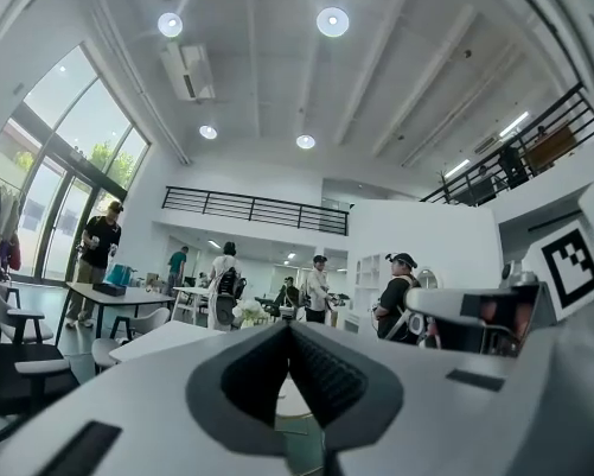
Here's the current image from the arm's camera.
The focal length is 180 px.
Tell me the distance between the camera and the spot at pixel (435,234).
Approx. 2.4 m.
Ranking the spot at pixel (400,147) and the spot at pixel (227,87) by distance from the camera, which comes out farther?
The spot at pixel (400,147).
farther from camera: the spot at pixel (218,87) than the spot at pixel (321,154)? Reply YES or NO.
NO.
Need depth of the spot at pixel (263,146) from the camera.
Approx. 5.7 m.
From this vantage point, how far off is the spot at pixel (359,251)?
Approx. 4.4 m.
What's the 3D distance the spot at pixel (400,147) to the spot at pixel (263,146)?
Approx. 4.8 m.
